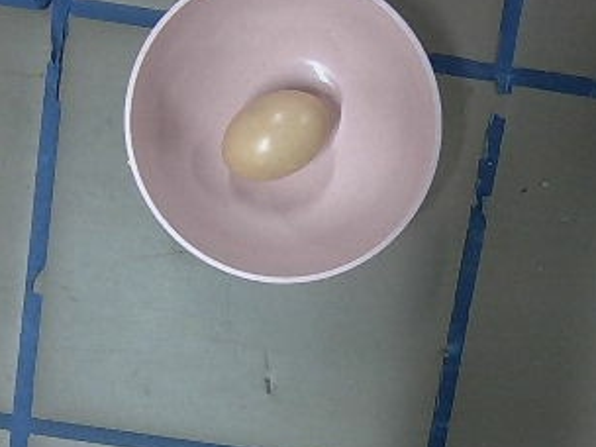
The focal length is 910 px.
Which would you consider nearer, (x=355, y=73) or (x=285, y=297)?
(x=355, y=73)

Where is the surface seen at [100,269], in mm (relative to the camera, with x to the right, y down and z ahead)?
(-111, 26, 518)

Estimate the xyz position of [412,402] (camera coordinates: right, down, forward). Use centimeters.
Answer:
(6.6, 10.4, 51.9)

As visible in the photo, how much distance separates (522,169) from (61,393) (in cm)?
29.2

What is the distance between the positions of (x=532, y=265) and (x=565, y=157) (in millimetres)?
63

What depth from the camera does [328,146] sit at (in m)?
0.495

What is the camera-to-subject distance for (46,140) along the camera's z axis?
509 mm

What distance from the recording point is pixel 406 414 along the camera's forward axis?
520 millimetres

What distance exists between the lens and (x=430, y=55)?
492 mm

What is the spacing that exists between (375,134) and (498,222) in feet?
0.289

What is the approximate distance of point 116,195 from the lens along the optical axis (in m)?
0.512

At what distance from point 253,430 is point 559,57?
10.68 inches

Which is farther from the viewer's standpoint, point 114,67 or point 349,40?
point 114,67

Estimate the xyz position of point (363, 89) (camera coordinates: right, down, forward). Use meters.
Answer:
(0.035, -0.071, 0.480)

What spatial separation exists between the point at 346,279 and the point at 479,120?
115 millimetres

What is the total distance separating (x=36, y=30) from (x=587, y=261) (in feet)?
1.073

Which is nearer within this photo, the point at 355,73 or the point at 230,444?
the point at 355,73

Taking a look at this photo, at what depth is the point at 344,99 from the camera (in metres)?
0.489

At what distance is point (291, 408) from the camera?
0.524m

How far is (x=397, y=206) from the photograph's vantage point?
1.472 feet

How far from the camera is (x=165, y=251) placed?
0.515 meters
